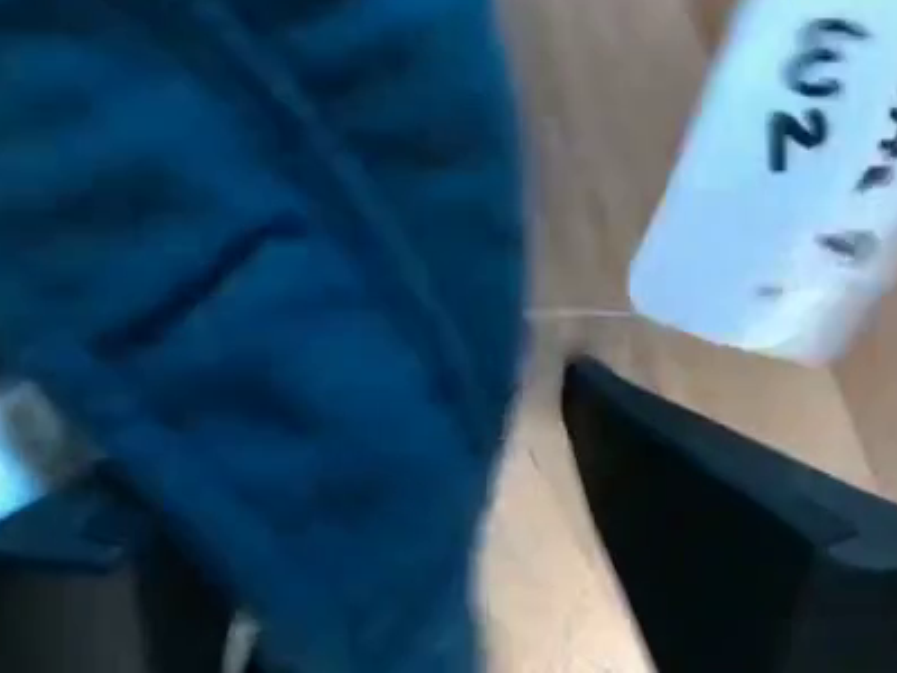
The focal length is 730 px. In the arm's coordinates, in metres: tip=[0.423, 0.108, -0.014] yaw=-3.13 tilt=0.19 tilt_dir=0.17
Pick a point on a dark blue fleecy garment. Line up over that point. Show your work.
Dark blue fleecy garment: at (111, 90)
Going straight down, the gripper lands at: (419, 395)
Error right in the image ~ -0.039 m
Error up in the image ~ 0.044 m
Image right, in the arm's axes = (cos(yaw), sin(yaw)) = (cos(-3.13), sin(-3.13)) = (-1.000, -0.012)
Image up, in the arm's axes = (-sin(yaw), cos(yaw)) = (0.012, -1.000)
Move = error right * image right + error up * image up = -0.039 * (-1.000, -0.012) + 0.044 * (0.012, -1.000) = (0.040, -0.044) m
New position = tip + move = (0.423, 0.108) + (0.040, -0.044) = (0.463, 0.064) m
Length of the move = sqrt(0.040**2 + (-0.044)**2) = 0.059 m
Lined up to begin with (within 0.02 m)? 0.059 >= 0.02, so no
